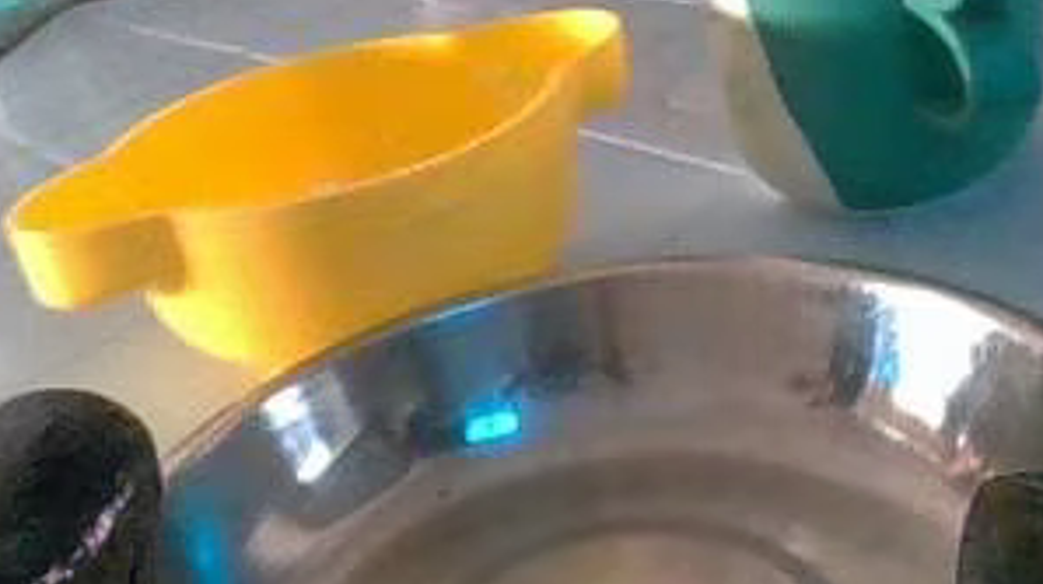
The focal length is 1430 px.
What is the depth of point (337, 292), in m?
0.28
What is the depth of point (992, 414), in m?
0.23
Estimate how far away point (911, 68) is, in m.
0.31
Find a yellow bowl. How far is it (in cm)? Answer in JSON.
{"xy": [344, 211], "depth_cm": 27.6}
